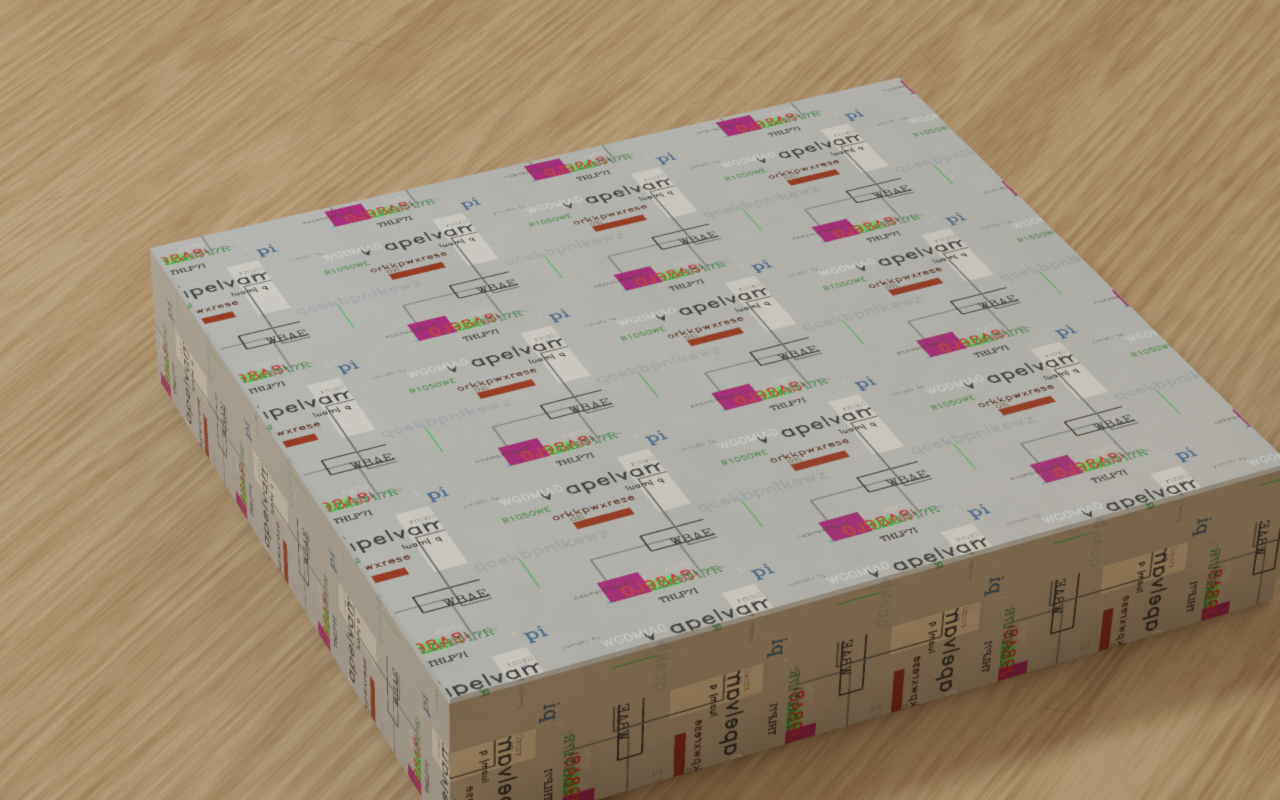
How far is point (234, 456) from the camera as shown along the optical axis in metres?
0.95

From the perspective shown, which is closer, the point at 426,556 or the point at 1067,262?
the point at 426,556

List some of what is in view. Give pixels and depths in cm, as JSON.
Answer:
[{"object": "box", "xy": [703, 444], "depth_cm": 91.2}]

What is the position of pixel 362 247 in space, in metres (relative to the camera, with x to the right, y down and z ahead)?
(-0.072, -0.039, 0.979)

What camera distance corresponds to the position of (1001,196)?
1.01 meters

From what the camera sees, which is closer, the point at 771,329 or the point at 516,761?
the point at 516,761

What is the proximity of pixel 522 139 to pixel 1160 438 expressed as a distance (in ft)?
0.85

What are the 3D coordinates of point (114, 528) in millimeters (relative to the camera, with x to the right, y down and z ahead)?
(-131, 32, 950)

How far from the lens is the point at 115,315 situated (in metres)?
1.03

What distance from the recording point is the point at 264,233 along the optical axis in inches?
38.71

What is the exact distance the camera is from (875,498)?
896 millimetres

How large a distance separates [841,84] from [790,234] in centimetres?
15.6

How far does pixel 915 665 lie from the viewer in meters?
0.89

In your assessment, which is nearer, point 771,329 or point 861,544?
point 861,544

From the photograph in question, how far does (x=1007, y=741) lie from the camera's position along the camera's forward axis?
89.0cm

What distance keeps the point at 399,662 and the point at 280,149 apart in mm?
276

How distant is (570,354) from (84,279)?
0.17m

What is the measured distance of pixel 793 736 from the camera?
2.908ft
